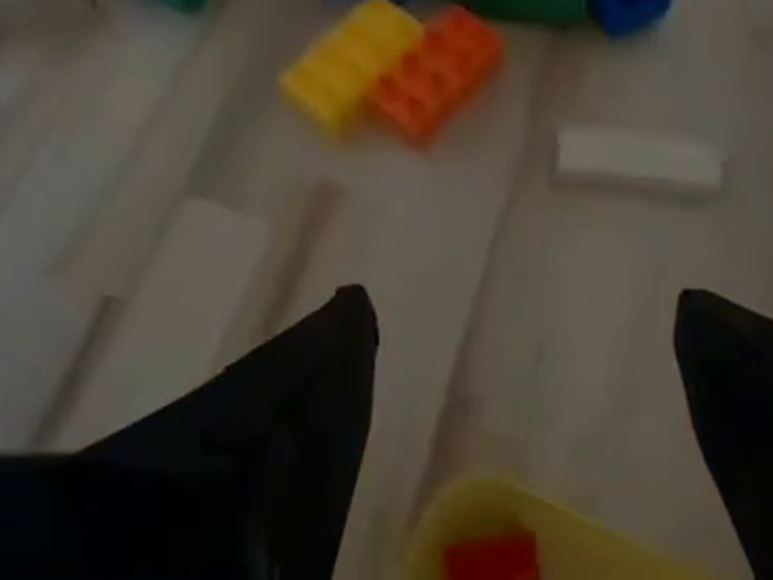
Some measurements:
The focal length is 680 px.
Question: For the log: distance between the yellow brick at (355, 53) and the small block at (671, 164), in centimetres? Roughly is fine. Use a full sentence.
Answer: Measured point to point, the yellow brick at (355, 53) and the small block at (671, 164) are 15 cm apart.

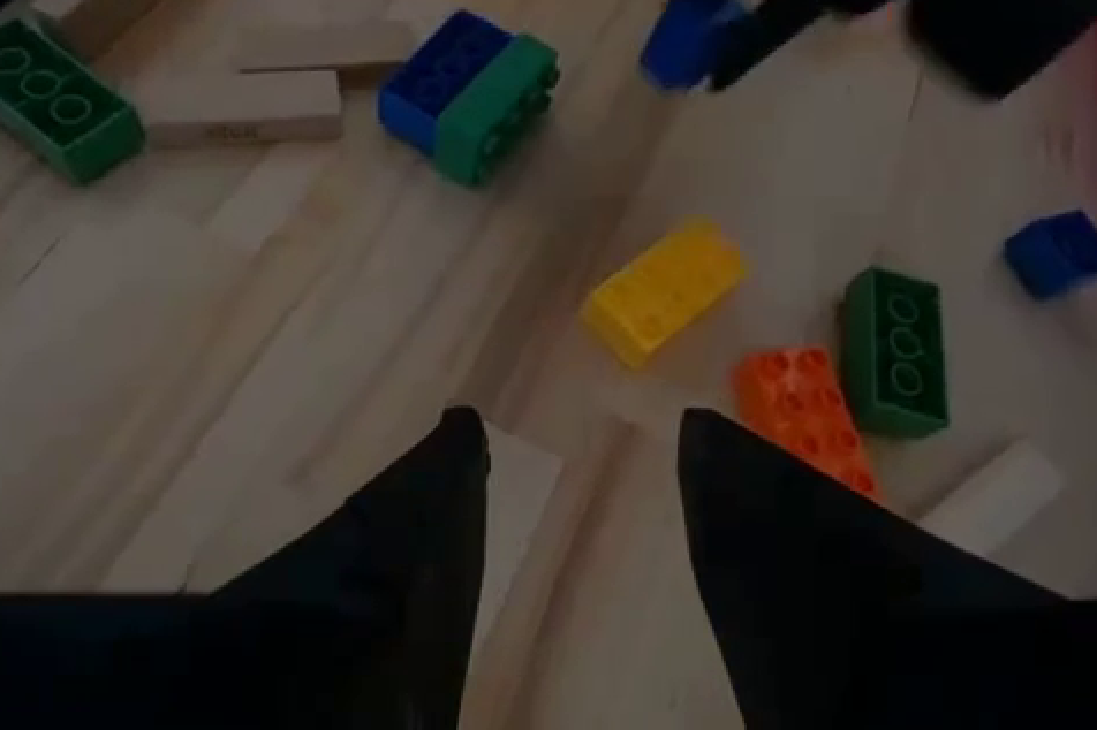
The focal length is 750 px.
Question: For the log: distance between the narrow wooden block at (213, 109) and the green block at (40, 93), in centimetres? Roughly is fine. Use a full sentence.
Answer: Measured point to point, the narrow wooden block at (213, 109) and the green block at (40, 93) are 6 cm apart.

